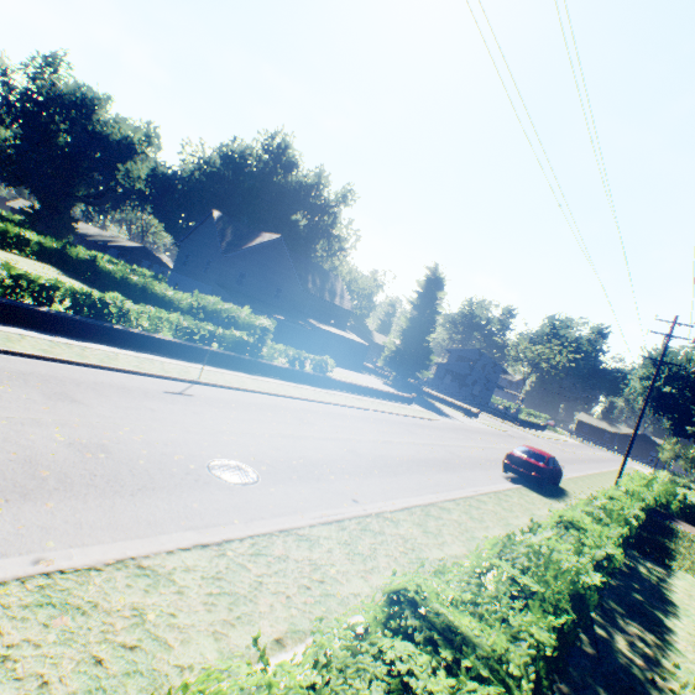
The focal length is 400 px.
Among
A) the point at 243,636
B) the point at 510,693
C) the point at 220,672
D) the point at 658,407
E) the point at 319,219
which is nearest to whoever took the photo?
the point at 220,672

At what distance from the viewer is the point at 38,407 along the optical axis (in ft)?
27.6

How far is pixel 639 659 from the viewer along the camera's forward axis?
281 inches

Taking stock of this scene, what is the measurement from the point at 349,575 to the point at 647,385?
49186 mm

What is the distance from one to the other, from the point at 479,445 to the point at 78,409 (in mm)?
22141

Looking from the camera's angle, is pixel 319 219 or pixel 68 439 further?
pixel 319 219

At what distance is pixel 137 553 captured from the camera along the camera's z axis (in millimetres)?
5191

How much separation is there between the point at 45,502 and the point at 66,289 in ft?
39.7

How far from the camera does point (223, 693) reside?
2057 millimetres

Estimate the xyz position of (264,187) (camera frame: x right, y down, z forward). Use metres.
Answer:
(-12.21, -23.60, 57.85)

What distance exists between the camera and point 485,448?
987 inches

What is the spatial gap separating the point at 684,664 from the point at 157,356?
1769 cm

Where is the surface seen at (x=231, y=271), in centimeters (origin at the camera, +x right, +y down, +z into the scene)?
(-1166, -774, 4025)

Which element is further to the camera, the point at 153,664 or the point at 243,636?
the point at 243,636

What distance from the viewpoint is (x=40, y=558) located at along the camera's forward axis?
475cm

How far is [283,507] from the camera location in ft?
26.2

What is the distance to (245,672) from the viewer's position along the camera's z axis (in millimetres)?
2231

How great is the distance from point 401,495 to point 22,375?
9997 millimetres

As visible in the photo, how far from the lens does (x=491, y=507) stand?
1262 cm

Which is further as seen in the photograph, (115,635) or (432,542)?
(432,542)

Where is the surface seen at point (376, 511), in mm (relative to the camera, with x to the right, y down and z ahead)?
(675, 3721, 9127)

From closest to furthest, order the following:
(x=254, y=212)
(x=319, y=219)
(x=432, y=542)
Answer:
(x=432, y=542)
(x=254, y=212)
(x=319, y=219)

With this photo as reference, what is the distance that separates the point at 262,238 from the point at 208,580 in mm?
41060
